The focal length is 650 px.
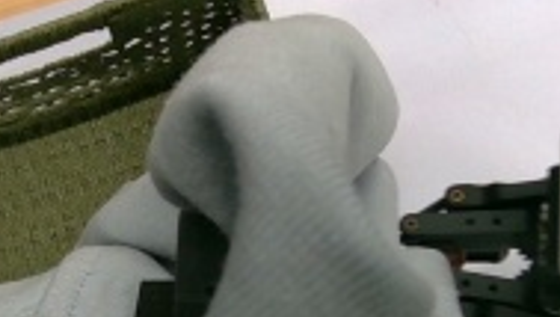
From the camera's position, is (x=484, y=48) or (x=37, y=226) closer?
(x=37, y=226)

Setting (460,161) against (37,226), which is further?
(460,161)

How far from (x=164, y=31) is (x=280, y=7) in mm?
117

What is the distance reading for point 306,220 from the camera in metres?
0.064

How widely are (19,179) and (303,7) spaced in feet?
0.795

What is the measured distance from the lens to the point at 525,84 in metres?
0.485

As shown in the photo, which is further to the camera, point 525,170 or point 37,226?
point 525,170

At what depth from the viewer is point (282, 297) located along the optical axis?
6.4 cm

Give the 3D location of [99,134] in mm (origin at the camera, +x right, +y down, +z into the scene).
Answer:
(-129, -17, 446)

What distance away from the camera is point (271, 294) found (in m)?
0.064

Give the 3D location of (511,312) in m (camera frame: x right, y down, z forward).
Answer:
(0.088, 0.060, 0.258)

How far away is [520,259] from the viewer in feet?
1.472

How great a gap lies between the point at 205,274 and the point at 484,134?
0.406 metres

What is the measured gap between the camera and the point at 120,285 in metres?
0.146

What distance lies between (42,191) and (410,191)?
255 millimetres

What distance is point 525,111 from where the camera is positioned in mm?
479

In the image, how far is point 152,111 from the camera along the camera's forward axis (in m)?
0.453

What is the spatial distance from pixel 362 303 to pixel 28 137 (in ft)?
1.390

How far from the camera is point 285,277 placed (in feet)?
0.208

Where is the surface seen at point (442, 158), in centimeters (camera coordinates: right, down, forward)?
(11.0, 0.1, 46.5)

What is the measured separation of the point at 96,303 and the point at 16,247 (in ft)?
1.034
